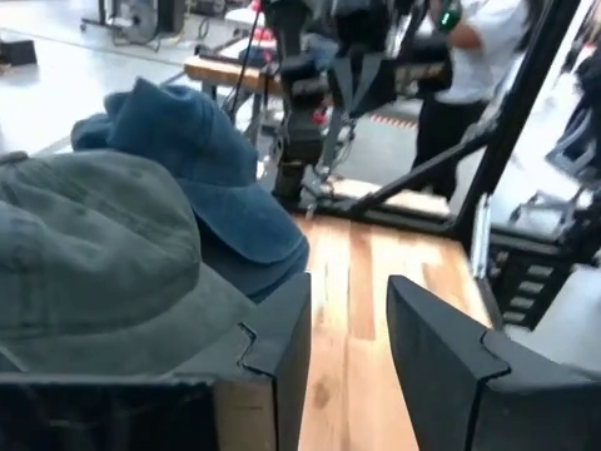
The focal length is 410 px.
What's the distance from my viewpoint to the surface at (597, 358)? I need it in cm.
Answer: 184.8 centimetres
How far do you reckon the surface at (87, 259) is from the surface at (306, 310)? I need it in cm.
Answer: 15.6 centimetres
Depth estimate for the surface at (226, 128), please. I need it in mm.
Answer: 329 millimetres
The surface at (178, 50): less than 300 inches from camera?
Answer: yes
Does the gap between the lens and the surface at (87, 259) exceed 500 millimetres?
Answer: no
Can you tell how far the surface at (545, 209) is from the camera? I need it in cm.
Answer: 305.4 centimetres
